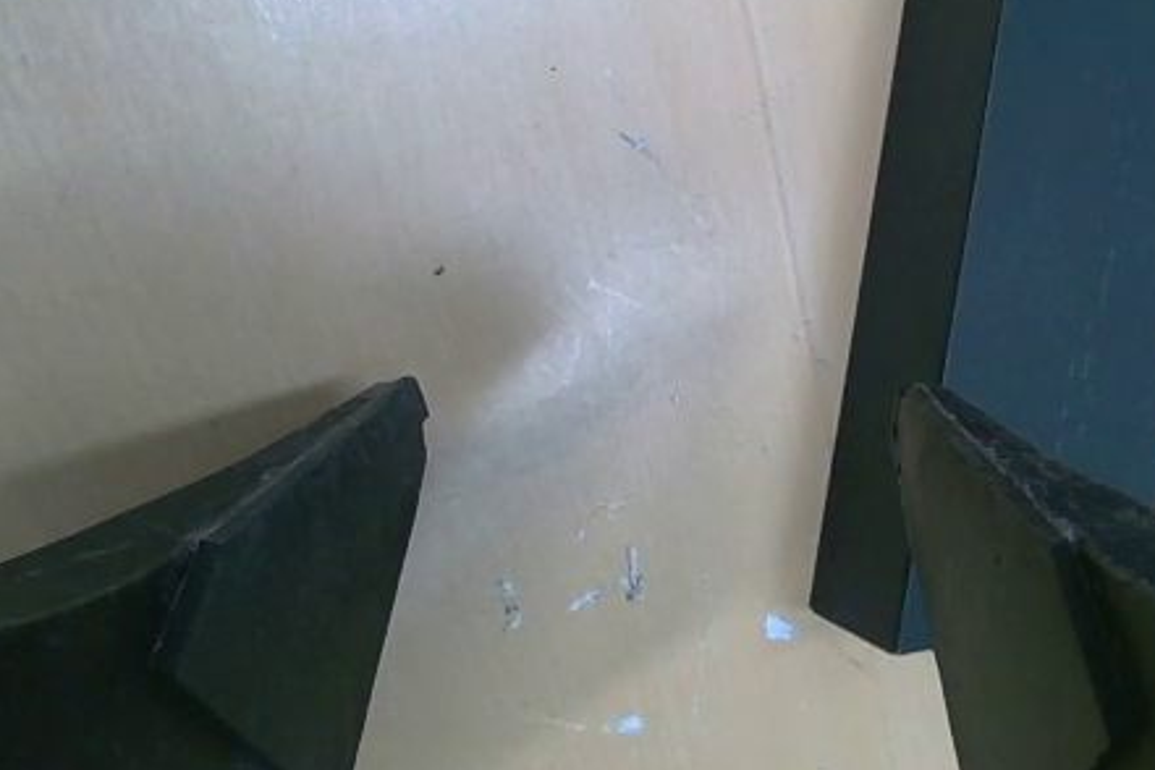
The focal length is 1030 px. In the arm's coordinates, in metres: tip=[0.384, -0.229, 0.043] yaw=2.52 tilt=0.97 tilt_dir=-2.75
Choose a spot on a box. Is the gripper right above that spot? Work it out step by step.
Box: pixel (1085, 171)
Where the gripper would land: (557, 371)
Error right in the picture ≈ 0.115 m
Error up in the picture ≈ 0.033 m
Picture right, in the arm's axes = (cos(yaw), sin(yaw)) = (cos(2.52), sin(2.52)) = (-0.813, 0.582)
Picture up, in the arm's axes = (-sin(yaw), cos(yaw)) = (-0.582, -0.813)
Move = error right × picture right + error up × picture up = 0.115 × (-0.813, 0.582) + 0.033 × (-0.582, -0.813) = (-0.113, 0.040) m
Goal = tip + move = (0.384, -0.229) + (-0.113, 0.040) = (0.271, -0.189) m
Distance to move = √((-0.113)² + 0.040²) = 0.120 m
Lined up (within 0.02 m)? 0.120 ≥ 0.02, so no
